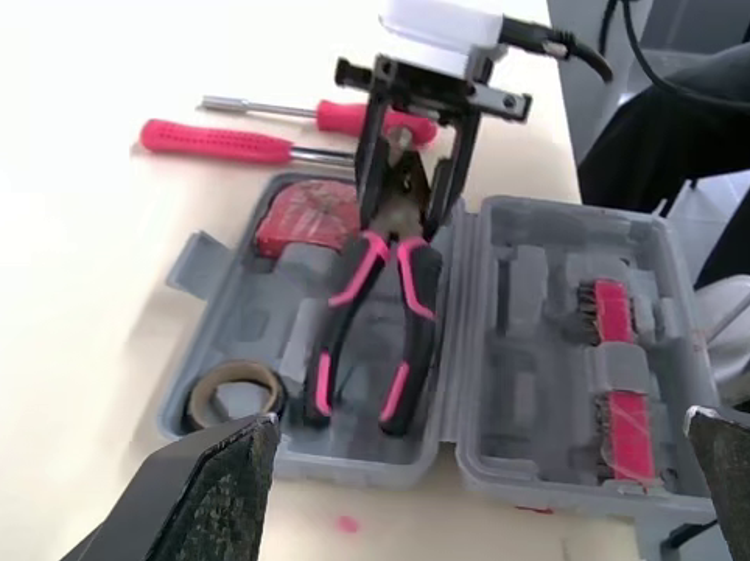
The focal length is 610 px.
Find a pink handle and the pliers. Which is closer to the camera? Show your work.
Pink handle: at (164, 137), depth ≈ 40.5 cm
Pliers: at (394, 226), depth ≈ 30.3 cm
Comparison: 30.3 < 40.5
Answer: pliers
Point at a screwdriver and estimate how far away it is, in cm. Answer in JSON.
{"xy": [343, 118], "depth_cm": 43.1}
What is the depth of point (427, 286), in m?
0.280
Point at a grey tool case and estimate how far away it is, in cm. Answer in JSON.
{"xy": [518, 378], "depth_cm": 28.5}
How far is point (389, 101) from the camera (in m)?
0.282
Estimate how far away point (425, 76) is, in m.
0.268
